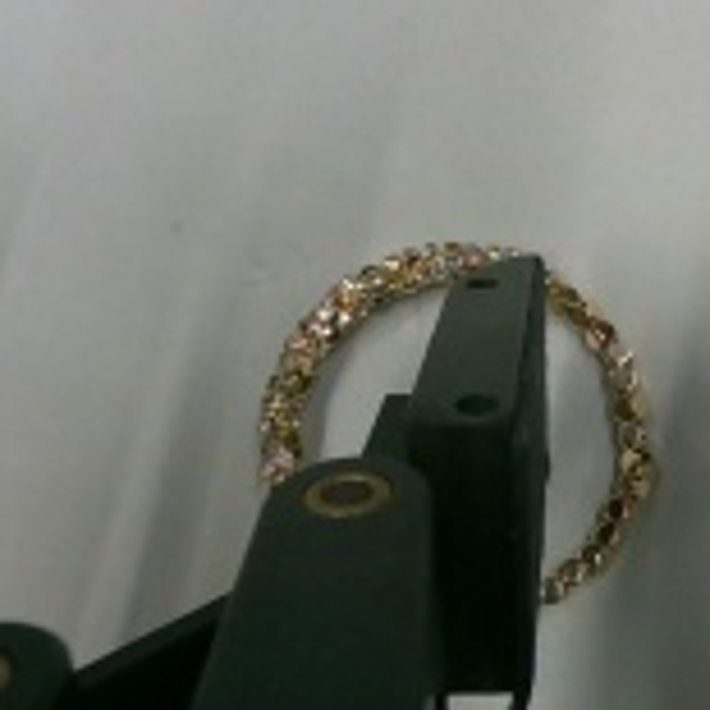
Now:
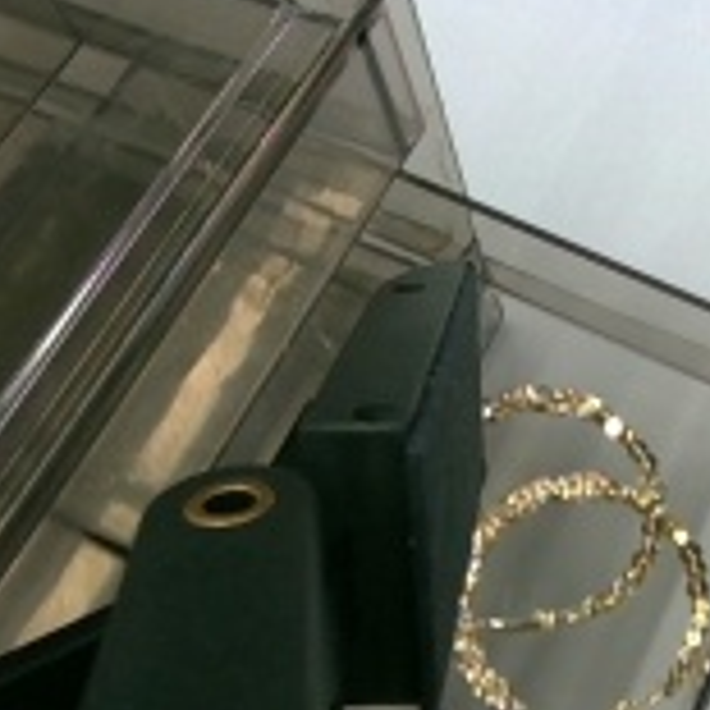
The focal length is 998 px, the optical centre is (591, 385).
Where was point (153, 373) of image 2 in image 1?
moved
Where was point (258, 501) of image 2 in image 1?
on the gripper
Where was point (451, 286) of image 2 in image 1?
on the gripper
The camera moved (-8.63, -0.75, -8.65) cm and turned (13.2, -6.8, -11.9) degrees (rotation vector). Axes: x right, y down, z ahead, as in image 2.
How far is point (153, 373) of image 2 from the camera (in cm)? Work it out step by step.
Same point in image 1: it moved, so can't triangulate
Depth by eye ≈ 11.9 cm
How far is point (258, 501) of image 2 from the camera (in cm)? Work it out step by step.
Same point in image 1: it moves with the camera, so can't triangulate
Depth by eye ≈ 7.6 cm
